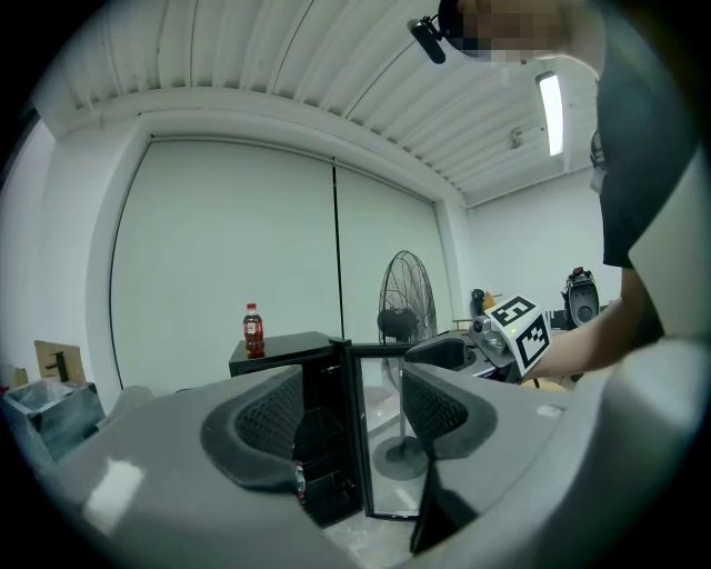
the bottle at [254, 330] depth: 0.458 meters
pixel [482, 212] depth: 2.487 meters
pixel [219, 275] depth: 0.891 meters
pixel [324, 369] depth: 0.569 meters
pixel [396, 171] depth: 1.698 meters
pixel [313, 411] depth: 0.535 meters
